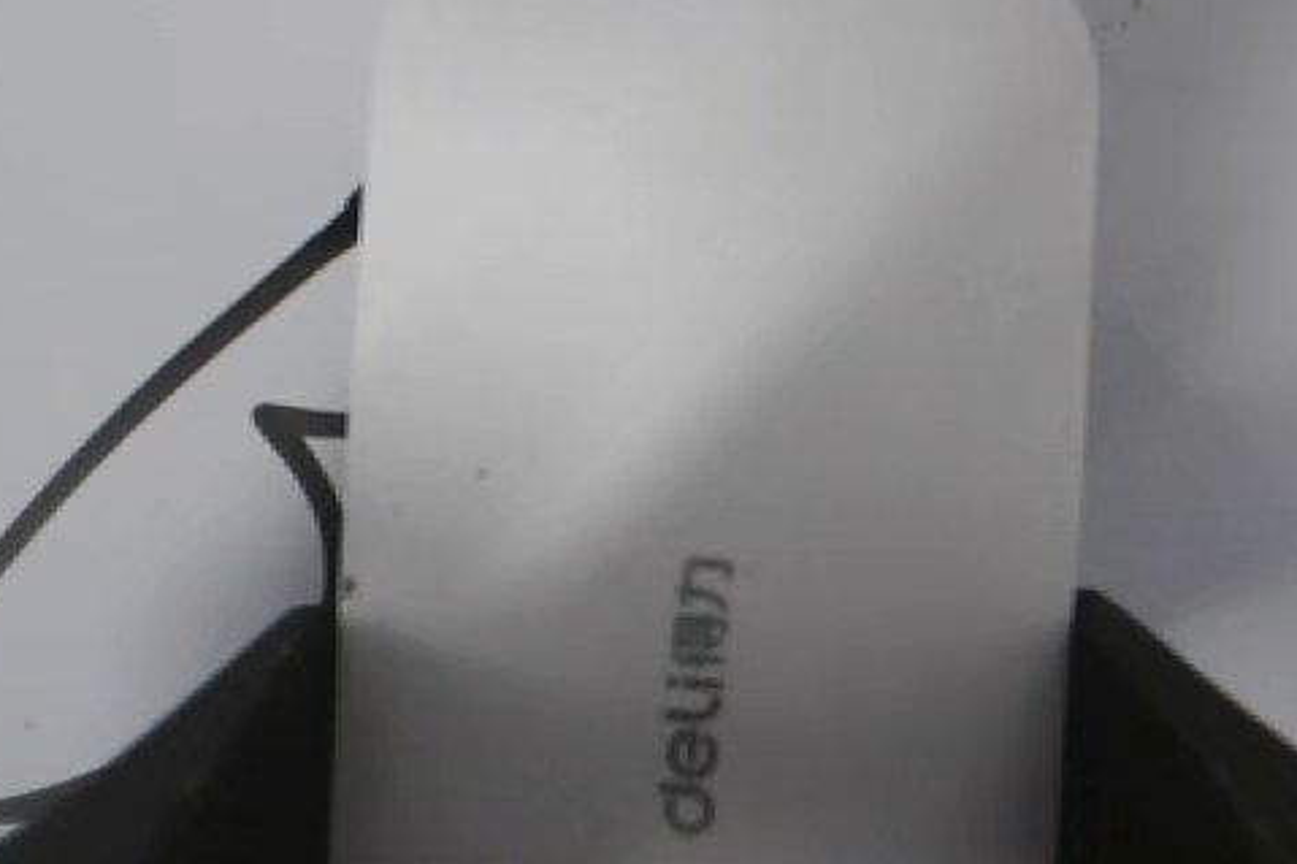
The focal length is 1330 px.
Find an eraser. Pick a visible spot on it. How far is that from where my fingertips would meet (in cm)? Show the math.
Where the fingertips would meet: pixel (689, 684), depth ≈ 12.1 cm
Eraser: pixel (710, 510), depth ≈ 10.5 cm
Ahead = object depth - fingertip depth = 10.5 - 12.1 = -1.6 cm
Right of the fingertips ≈ 0.2 cm
Down from the fingertips ≈ -1.7 cm
Distance = sqrt(ahead^2 + right^2 + down^2) = sqrt((-1.6)^2 + 0.2^2 + (-1.7)^2) = 2.3 cm
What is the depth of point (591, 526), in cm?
10.6
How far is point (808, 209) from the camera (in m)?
0.106
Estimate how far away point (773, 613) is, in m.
0.105
